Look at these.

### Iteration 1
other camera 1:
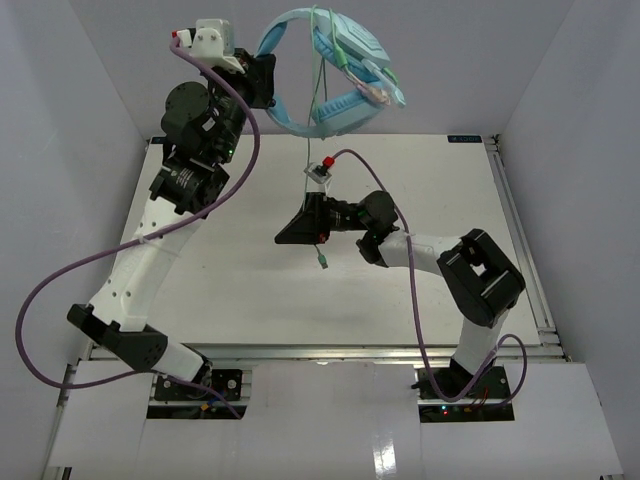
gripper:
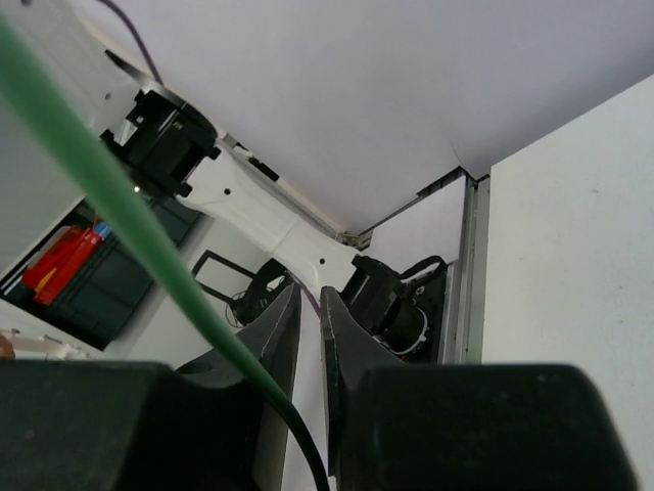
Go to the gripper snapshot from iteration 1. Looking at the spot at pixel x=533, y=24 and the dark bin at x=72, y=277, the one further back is the dark bin at x=72, y=277.

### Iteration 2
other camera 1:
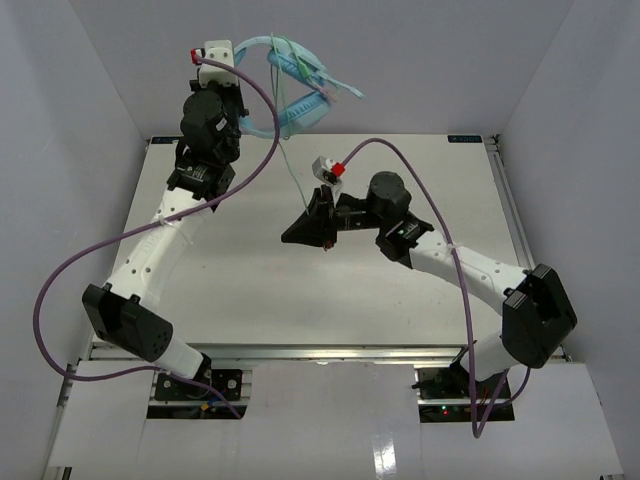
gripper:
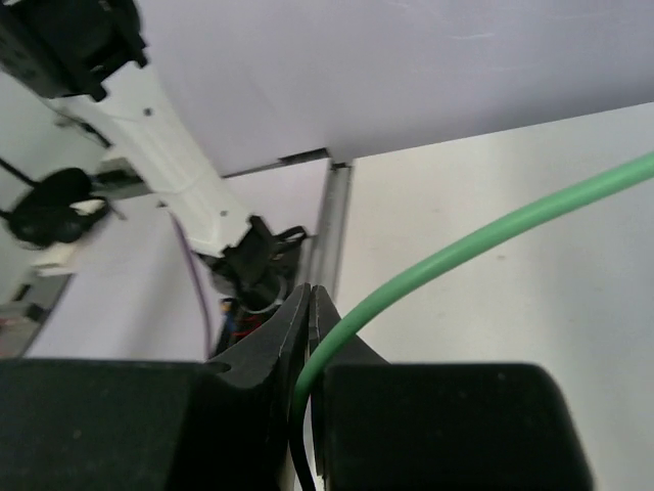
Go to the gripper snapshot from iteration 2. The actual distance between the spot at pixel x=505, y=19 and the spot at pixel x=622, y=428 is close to 50.3 cm.
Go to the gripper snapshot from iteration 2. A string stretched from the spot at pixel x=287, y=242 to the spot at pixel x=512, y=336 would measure 32.4 cm.
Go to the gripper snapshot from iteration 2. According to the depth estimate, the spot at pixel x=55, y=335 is 66.8 cm from the camera.
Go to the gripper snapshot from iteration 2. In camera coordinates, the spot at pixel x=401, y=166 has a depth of 64.7 cm.
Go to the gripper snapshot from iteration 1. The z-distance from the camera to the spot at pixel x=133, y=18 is 64.1 cm.
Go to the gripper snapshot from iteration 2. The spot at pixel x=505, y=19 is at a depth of 53.4 cm.
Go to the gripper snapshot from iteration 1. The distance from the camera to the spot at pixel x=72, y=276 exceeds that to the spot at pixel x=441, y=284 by 146.5 cm.
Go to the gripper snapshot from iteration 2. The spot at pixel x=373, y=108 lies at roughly 66.4 cm from the camera.
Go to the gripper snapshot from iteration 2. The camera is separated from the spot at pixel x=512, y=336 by 41.5 cm.
